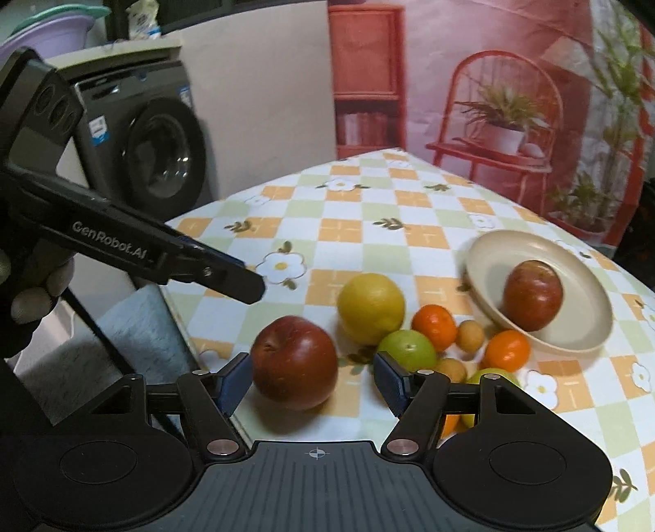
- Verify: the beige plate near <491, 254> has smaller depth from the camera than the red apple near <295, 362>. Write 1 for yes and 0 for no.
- 0
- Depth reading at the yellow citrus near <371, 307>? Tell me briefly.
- 8.8 in from the camera.
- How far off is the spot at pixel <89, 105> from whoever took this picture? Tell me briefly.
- Close to 22.9 in.
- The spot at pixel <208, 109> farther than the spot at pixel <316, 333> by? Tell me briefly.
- I'd say 36.5 in.
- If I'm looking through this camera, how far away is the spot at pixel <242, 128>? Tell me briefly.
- Around 45.6 in.
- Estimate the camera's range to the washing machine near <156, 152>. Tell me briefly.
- About 40.2 in from the camera.
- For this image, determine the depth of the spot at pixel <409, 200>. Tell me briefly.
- Maybe 17.7 in.
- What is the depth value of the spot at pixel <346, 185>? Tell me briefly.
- Roughly 19.6 in from the viewpoint.
